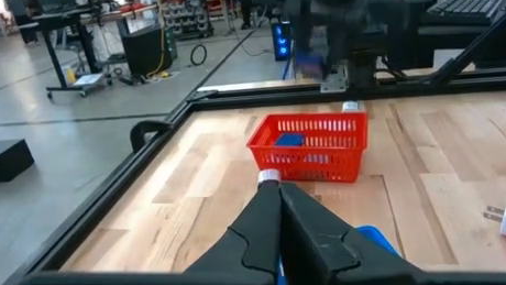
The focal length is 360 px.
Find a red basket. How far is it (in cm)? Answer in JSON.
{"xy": [325, 160], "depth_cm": 44.8}
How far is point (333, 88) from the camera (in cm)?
72.7
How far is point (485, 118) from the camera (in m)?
0.560
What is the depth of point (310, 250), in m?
0.071
